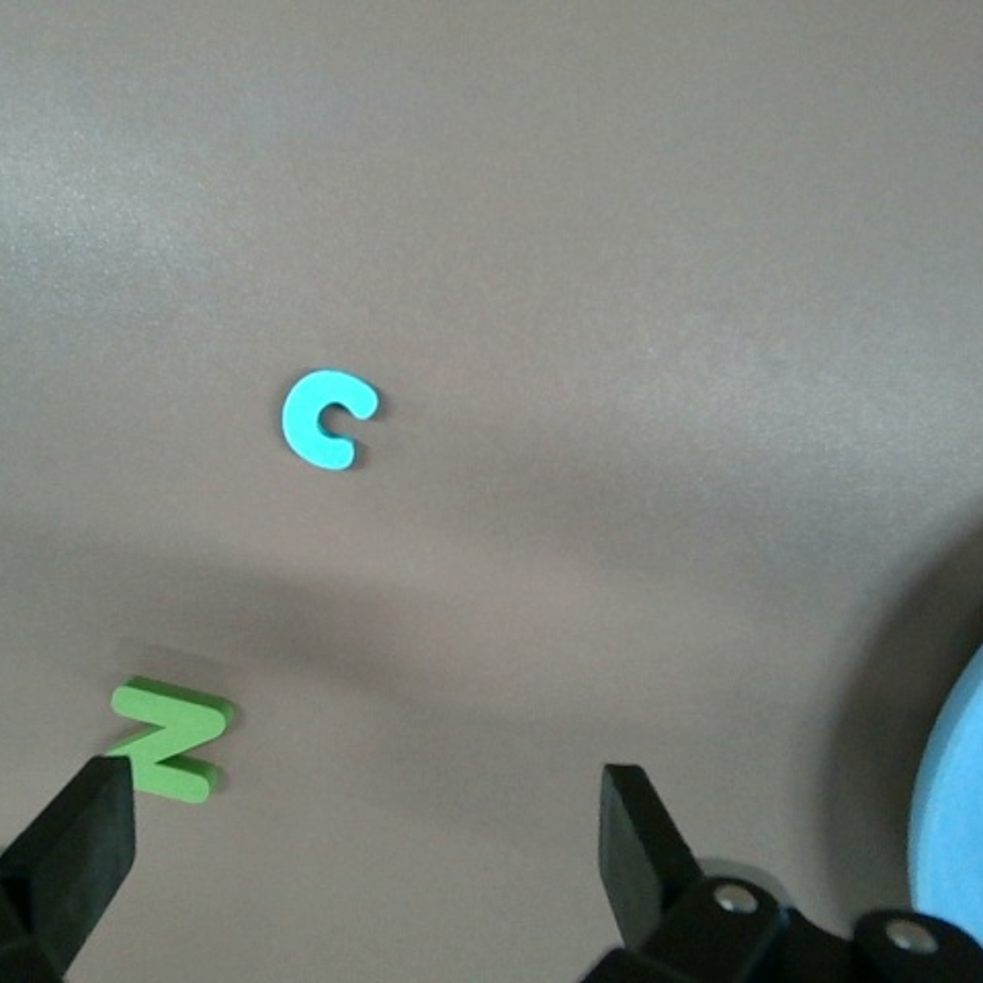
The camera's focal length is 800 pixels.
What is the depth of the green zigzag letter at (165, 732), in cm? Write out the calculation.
Real span ≈ 3.1 cm
Opposite edges: (151, 792), (177, 687)
Span in the image = √((177 - 151)² + (792 - 687)²) = 108 px
Distance = focal length · real span / span in the image = 800 · 3.1 / 108 = 23.0 cm
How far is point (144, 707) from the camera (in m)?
0.22
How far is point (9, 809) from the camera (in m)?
0.23
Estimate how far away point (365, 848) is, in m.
0.23
